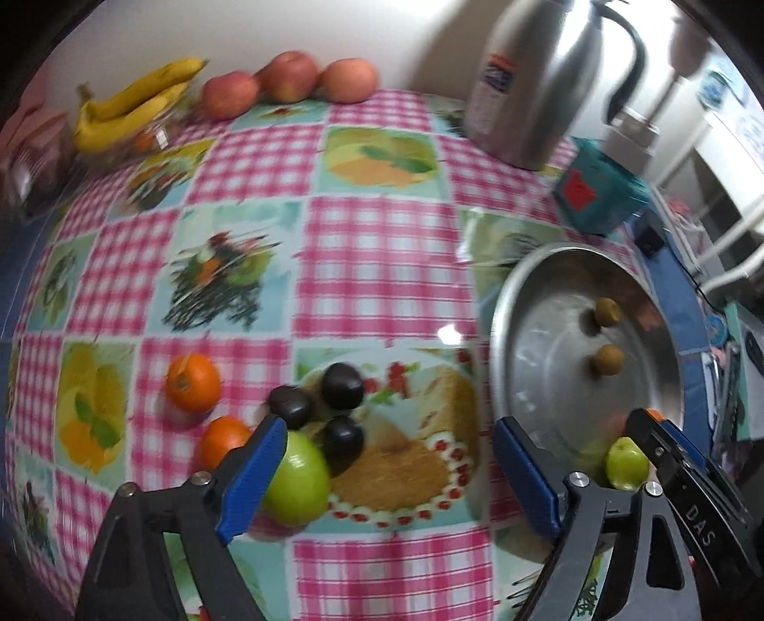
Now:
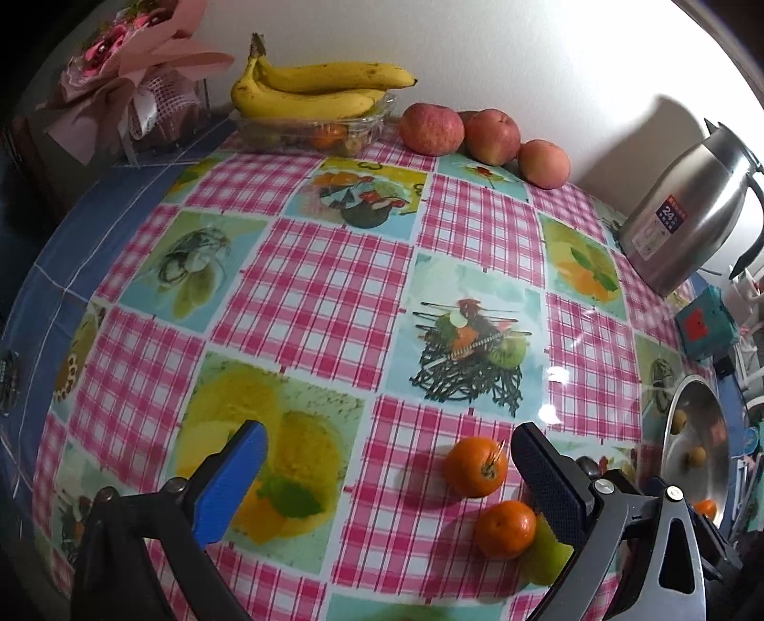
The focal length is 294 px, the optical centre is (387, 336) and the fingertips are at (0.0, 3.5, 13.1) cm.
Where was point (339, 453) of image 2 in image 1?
[123, 390]
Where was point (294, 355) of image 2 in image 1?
[102, 324]
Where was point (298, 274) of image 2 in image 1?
[108, 264]
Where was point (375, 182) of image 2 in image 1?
[169, 165]
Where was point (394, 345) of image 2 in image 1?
[155, 294]
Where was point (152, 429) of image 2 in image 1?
[46, 409]
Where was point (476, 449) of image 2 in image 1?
[174, 364]
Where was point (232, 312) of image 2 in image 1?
[75, 308]
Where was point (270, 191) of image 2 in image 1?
[101, 207]
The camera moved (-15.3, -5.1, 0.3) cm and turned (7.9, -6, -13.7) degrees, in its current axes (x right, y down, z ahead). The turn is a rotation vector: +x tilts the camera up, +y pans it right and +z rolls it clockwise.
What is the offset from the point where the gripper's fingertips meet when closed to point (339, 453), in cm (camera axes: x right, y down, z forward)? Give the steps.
Same point in image 1: (123, 390)
Lens distortion: too large to triangulate
Depth by eye ≈ 15.7 cm
Right of the camera ≈ -2.7 cm
Down from the camera ≈ 6.6 cm
From the fingertips = (right, down, depth) - fingertips = (-2.7, 6.6, 15.7) - (0.0, 3.5, 13.1) = (-2.7, 3.1, 2.6) cm
Would the fingertips close on that exact spot? no
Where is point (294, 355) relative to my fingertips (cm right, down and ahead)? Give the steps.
Same point in image 1: (102, 324)
Lens distortion: too large to triangulate
Depth by eye ≈ 17.9 cm
Right of the camera = (x - centre x) · depth / focal length = (294 - 387) · 17.9 / 294 = -5.7 cm
Down from the camera = (y - centre y) · depth / focal length = (355 - 336) · 17.9 / 294 = 1.2 cm
From the fingertips = (right, down, depth) - fingertips = (-5.7, 1.2, 17.9) - (0.0, 3.5, 13.1) = (-5.7, -2.3, 4.8) cm
Would the fingertips close on that exact spot? no
